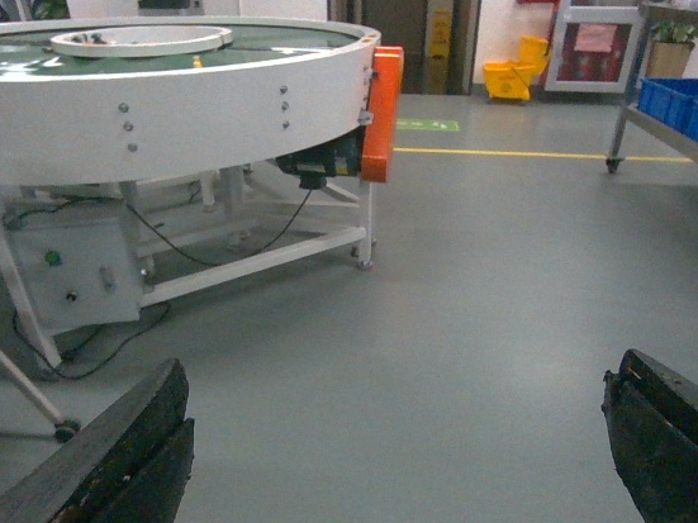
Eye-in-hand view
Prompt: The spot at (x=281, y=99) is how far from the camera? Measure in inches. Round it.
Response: 51

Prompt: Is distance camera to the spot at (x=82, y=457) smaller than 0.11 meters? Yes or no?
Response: yes

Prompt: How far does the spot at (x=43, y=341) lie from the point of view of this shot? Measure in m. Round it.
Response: 1.40

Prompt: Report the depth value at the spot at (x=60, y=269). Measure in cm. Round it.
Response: 132

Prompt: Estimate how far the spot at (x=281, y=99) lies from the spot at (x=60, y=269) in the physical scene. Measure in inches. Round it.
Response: 28

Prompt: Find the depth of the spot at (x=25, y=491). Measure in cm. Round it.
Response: 7

